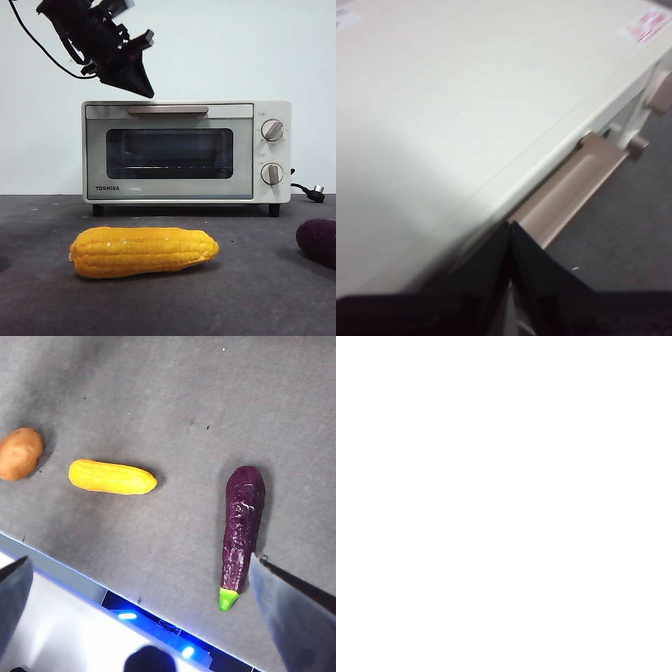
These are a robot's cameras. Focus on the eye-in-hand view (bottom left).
### is the whole eggplant located at 241,528 on the gripper's right side
Yes.

### Estimate depth: the whole eggplant located at 241,528. Roughly is fine. Tell me briefly.
In this image, the depth of the whole eggplant located at 241,528 is roughly 35 cm.

